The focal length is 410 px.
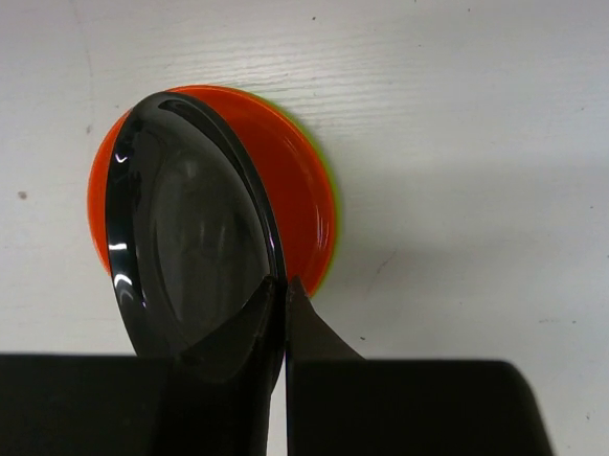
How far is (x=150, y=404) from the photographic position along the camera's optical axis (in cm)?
3.1

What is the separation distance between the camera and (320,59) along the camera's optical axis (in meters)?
0.230

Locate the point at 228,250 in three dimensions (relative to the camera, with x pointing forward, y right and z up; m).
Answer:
(0.177, -0.033, -0.010)

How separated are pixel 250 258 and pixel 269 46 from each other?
13.1 cm

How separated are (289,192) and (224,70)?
0.082m

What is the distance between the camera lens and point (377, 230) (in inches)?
9.69

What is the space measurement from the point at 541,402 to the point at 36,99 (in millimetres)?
378

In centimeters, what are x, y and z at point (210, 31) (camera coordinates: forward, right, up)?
(23.7, -5.4, 11.3)

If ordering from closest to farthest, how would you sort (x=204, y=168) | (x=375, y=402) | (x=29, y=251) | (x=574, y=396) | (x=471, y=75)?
(x=375, y=402), (x=204, y=168), (x=471, y=75), (x=574, y=396), (x=29, y=251)

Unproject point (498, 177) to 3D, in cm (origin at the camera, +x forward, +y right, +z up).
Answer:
(22.8, 10.7, 2.8)

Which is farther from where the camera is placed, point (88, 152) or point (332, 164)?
point (88, 152)

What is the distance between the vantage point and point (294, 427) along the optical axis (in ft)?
0.101

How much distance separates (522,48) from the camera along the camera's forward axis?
0.212 meters

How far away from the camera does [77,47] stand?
0.830 feet

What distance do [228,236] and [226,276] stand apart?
18 millimetres

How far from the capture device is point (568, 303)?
23.6 centimetres

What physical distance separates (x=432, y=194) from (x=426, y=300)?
6.6 centimetres

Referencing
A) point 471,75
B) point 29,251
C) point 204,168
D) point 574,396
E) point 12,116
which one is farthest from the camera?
point 29,251

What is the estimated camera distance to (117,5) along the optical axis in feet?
0.797

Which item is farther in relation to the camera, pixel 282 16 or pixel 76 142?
pixel 76 142

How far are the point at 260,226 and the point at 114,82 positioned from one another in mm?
162

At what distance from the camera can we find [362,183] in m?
0.241

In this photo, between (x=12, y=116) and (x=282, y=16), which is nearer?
(x=282, y=16)
